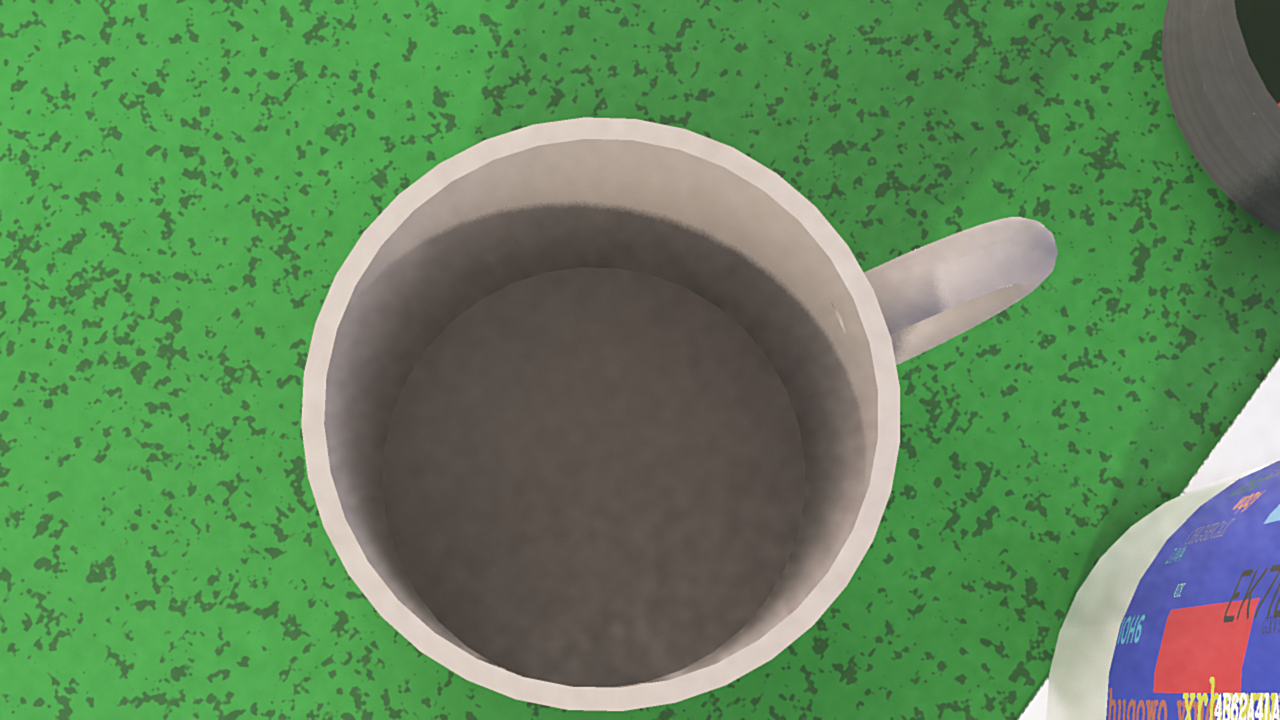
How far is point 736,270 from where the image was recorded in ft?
1.067

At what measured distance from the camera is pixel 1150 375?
1.192 feet

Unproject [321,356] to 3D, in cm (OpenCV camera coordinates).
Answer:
(-4.2, 0.0, 26.9)

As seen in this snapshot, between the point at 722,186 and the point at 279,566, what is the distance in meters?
0.118

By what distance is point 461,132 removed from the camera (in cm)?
36.6

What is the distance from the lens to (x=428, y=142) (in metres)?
0.366

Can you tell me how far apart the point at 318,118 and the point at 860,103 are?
0.099m

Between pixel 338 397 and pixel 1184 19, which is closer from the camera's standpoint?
pixel 338 397

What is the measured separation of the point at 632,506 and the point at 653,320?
33 millimetres

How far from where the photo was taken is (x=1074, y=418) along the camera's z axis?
36.2 cm

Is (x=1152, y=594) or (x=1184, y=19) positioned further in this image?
(x=1184, y=19)

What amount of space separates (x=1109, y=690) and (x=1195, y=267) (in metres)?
0.092

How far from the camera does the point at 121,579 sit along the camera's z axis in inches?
13.82

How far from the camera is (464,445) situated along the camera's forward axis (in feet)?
1.158

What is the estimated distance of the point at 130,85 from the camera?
0.365 metres

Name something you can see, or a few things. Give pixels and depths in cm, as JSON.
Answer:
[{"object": "mug", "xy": [620, 407], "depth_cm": 35.5}]

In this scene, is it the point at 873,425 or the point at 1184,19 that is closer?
the point at 873,425

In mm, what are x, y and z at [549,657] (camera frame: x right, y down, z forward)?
(-16, 51, 347)
